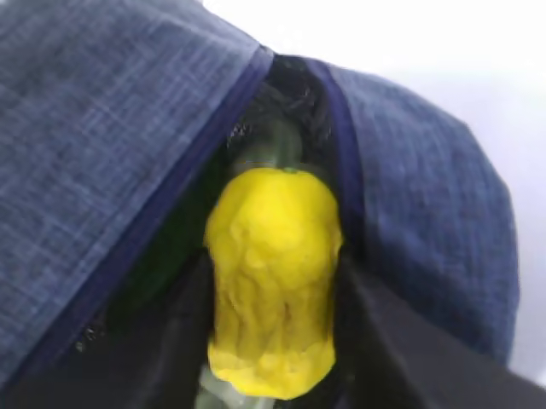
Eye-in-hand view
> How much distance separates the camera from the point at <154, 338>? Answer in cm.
Somewhere near 7.4 centimetres.
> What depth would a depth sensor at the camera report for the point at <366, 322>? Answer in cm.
Close to 8.5 centimetres.
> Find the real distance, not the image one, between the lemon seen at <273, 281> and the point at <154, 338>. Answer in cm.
Approximately 2.8 centimetres.
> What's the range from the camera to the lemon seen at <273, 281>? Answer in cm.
About 9.2 centimetres from the camera.
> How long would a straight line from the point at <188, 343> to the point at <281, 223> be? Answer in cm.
My estimate is 3.2 centimetres.
